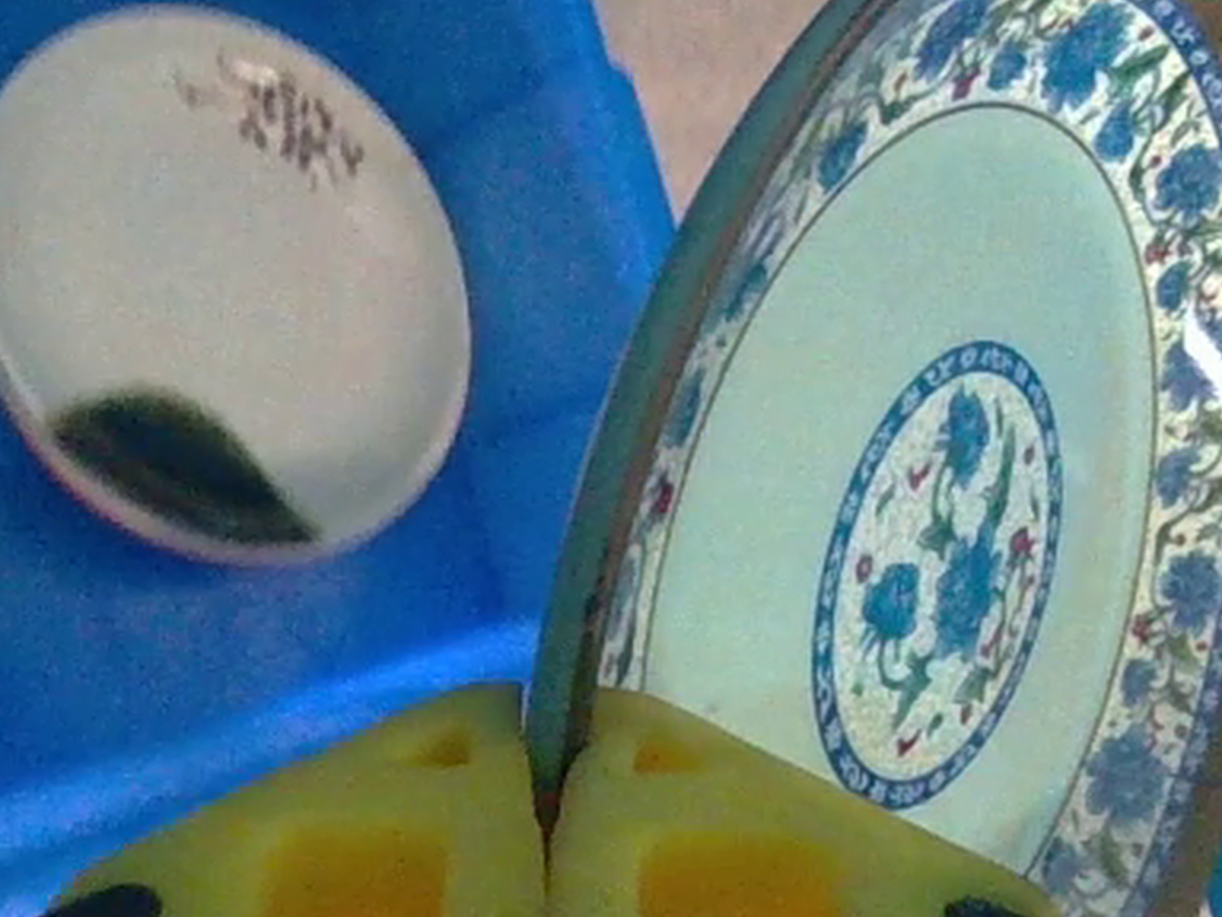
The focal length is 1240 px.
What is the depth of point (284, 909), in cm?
6.9
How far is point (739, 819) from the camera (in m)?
0.070
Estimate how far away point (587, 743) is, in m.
0.080
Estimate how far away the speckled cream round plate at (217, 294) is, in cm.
33.9
